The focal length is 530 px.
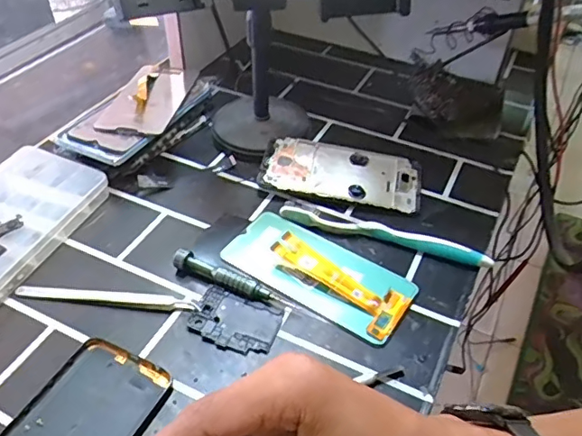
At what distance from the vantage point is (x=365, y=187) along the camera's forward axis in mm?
509

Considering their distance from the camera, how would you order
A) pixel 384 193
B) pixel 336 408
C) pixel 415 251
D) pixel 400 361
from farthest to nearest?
pixel 384 193
pixel 415 251
pixel 400 361
pixel 336 408

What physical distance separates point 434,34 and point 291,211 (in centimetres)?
29.0

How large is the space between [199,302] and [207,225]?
0.09m

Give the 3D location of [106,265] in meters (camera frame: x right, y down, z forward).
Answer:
(-0.154, 0.040, 0.442)

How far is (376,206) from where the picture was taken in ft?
1.62

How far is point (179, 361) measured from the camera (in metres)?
0.38

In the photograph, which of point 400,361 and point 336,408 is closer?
point 336,408

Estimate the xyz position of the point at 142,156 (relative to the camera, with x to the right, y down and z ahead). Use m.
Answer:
(-0.149, -0.062, 0.529)

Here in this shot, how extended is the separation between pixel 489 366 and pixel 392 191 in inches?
37.67

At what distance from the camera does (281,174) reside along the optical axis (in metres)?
0.51

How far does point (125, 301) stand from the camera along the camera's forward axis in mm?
411

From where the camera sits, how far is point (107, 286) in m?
0.42

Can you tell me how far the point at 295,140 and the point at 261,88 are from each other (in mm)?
65

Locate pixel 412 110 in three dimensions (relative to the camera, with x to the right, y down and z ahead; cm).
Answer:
(13.7, -12.1, 59.2)

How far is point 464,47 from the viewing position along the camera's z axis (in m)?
0.61

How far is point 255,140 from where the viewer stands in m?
0.54

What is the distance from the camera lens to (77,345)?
1.269ft

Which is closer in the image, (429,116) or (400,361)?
(400,361)

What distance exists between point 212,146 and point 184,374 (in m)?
0.27

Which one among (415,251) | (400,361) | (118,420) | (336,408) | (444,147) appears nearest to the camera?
(336,408)

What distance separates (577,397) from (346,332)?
1.06 meters

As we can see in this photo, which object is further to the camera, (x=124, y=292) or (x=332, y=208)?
(x=332, y=208)
